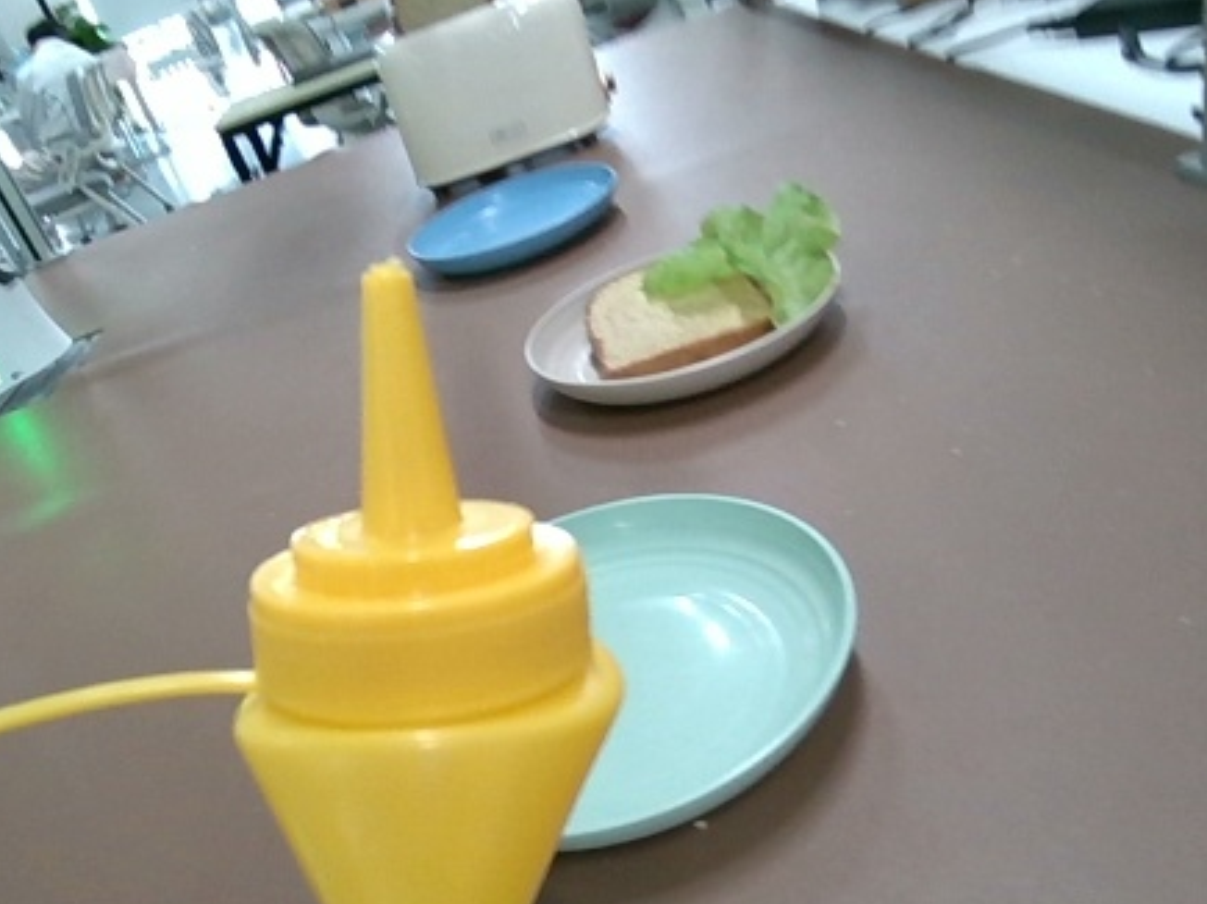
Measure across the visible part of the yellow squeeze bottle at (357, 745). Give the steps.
Physical size ≈ 3.8 cm
Edges: (240, 712), (571, 806)
Apparent size = √((571 - 240)² + (806 - 712)²) = 344 px
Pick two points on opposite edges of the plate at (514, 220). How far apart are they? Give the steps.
Physical size ≈ 18.9 cm
Edges: (412, 254), (615, 187)
Apparent size = √((615 - 412)² + (254 - 187)²) = 214 px
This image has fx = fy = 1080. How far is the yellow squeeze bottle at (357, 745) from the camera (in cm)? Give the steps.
Depth = focal length × physical size / apparent size = 1080 × 3.8 / 344 = 11.9 cm
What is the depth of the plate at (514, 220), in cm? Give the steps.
Depth = focal length × physical size / apparent size = 1080 × 18.9 / 214 = 95.4 cm
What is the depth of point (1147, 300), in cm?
55.0
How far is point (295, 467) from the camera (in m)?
0.720
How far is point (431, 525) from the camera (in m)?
0.115
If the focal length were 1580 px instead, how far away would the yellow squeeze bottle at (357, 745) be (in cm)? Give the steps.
Depth = focal length × physical size / apparent size = 1580 × 3.8 / 344 = 17.5 cm
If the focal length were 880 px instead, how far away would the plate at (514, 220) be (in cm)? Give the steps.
Depth = focal length × physical size / apparent size = 880 × 18.9 / 214 = 77.7 cm
